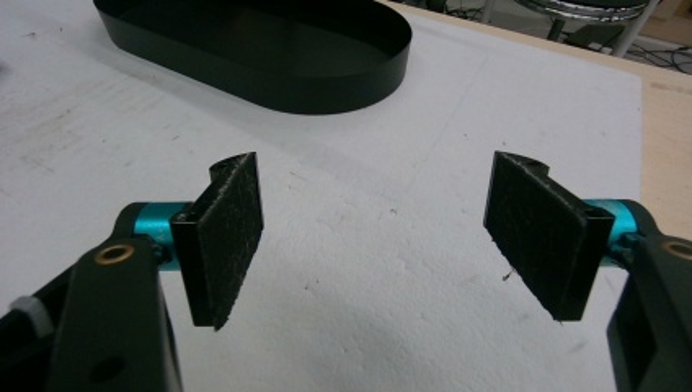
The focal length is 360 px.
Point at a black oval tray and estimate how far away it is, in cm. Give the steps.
Position in the image: (309, 56)
Edges: (139, 57), (407, 57)
Size in the image = 407 - 139 = 268 px
Actual size ≈ 22.0 cm
Depth = focal length × actual size / size in the image = 360 × 22.0 / 268 = 29.6 cm
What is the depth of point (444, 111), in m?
0.261
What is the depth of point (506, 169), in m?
0.099
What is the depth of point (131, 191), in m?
0.198
